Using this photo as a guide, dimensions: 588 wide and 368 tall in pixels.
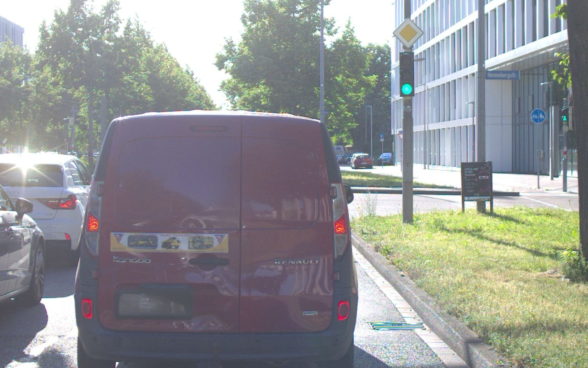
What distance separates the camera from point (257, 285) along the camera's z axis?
24.9ft

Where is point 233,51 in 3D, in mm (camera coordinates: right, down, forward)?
(-3263, -7121, 69299)

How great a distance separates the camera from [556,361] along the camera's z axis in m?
8.49

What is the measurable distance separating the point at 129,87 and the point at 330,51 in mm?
12326

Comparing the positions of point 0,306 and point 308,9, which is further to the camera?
point 308,9

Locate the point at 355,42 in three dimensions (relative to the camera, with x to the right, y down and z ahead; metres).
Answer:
(3.23, -7.33, 66.82)

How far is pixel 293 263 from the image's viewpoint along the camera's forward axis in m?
7.63

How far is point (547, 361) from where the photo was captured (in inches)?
335

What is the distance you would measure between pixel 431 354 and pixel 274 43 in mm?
57349

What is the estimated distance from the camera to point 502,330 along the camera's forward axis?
9.91 meters

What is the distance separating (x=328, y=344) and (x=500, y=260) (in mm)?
8721

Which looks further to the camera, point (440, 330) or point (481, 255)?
point (481, 255)

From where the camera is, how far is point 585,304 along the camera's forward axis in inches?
458

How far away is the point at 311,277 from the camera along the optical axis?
7.62m

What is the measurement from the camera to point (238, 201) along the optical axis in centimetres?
759

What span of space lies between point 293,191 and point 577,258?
1006 centimetres

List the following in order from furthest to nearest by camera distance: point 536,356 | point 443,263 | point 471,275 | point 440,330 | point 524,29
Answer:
point 524,29 > point 443,263 > point 471,275 > point 440,330 > point 536,356

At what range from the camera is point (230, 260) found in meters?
7.58

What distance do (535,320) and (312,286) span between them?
3.38 m

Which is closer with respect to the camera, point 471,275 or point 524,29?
point 471,275

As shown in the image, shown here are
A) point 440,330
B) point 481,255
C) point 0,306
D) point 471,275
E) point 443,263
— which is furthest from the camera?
point 481,255

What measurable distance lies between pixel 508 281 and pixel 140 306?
6.80 m

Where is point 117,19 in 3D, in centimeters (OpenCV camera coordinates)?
(-943, -873, 6830)
